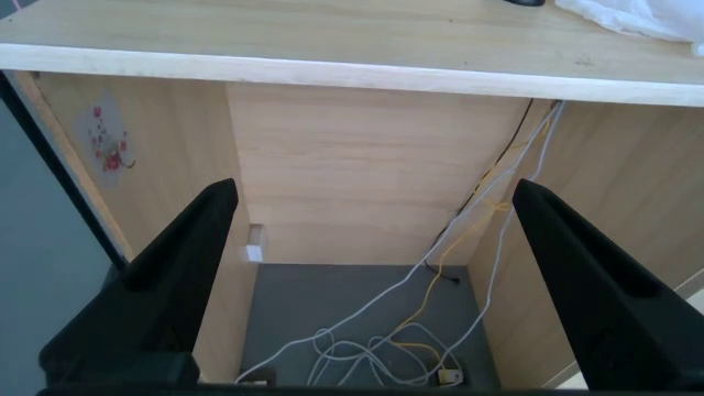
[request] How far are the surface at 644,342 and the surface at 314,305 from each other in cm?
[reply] Approximately 109.2 cm.
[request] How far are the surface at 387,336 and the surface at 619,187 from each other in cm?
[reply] Approximately 71.3 cm.
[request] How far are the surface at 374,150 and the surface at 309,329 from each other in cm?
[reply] Approximately 56.3 cm.
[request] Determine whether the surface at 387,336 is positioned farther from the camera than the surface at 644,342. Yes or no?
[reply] Yes
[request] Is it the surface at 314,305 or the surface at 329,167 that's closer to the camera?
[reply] The nearer one is the surface at 329,167.
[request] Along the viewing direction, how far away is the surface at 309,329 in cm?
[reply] It's about 107.9 cm away.
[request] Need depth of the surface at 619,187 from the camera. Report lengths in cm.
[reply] Depth: 63.8 cm.
